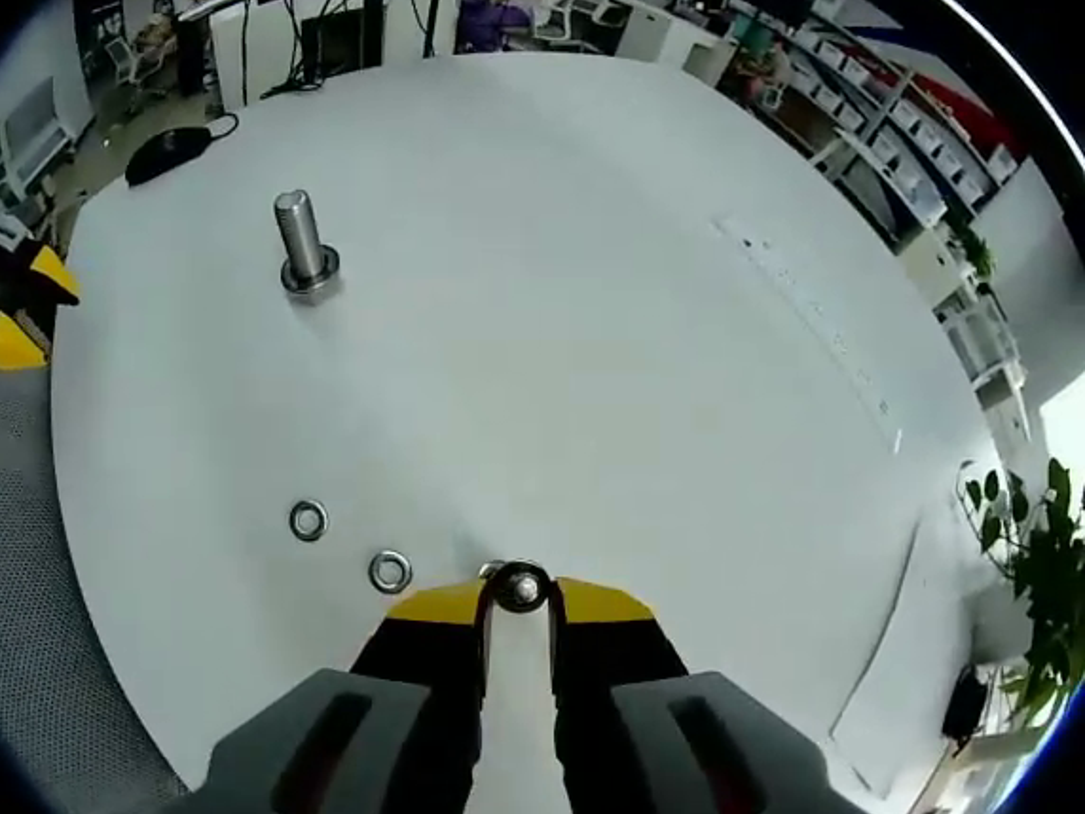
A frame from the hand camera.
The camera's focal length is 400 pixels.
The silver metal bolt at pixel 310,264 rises 6.8 centimetres from the table.
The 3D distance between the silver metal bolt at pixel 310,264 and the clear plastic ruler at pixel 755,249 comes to 38.5 centimetres.
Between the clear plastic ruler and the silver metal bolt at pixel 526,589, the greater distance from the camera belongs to the clear plastic ruler.
